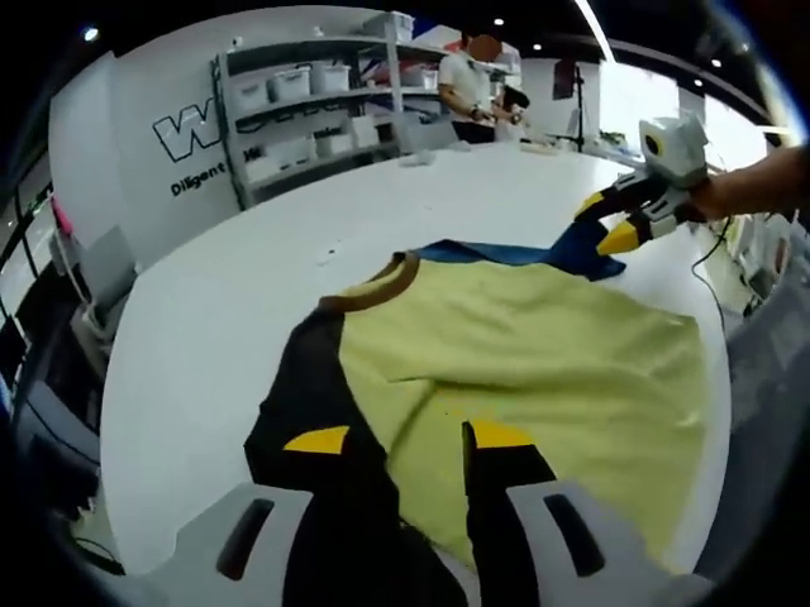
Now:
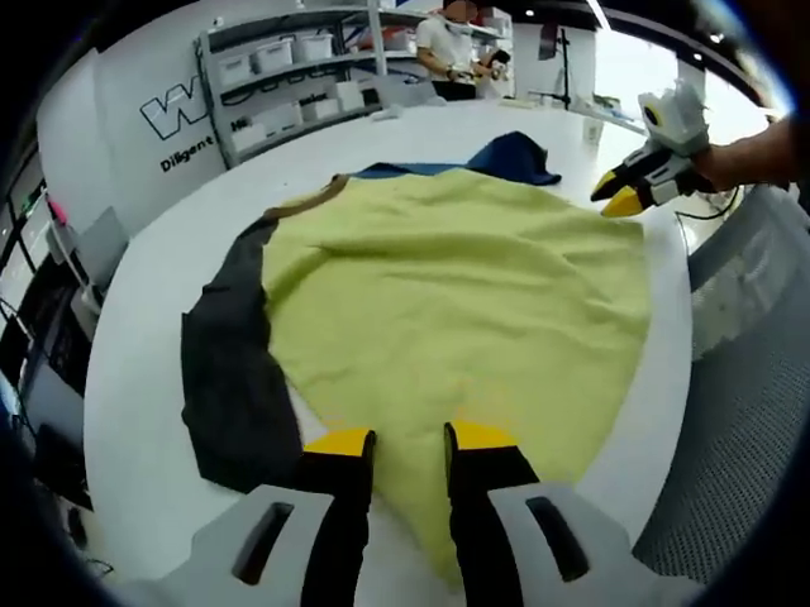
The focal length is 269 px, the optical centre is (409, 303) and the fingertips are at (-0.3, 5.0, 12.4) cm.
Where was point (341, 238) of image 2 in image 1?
[451, 368]
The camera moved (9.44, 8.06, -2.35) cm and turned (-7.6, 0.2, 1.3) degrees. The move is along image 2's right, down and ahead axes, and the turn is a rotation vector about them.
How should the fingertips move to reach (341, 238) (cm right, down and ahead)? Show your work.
Same point in image 1: (451, 368)
Lens distortion: small
With the camera's turn undone = (451, 368) rotated by (7.6, -0.2, -1.3) degrees = (450, 330)
Parallax in x = 450 − 341 = 109 px
Pixels from centre = 450 − 409 = 41 px
Depth = (focal length × move right − pixels from centre × move ahead) ÷ parallax = (269 × 9.44 − 41 × (-2.35)) ÷ 109 = (2539.36 − (-96.35)) ÷ 109 = 2635.71 ÷ 109 = 24.2 cm
Right of the camera ≈ -6.5 cm
Down from the camera ≈ -6.1 cm
From the fingertips = (right, down, depth) − fingertips = (-6.5, -6.1, 24.2) − (-0.3, 5.0, 12.4) = (-6.2, -11.1, 11.8) cm
Would the fingertips close on that exact spot? no
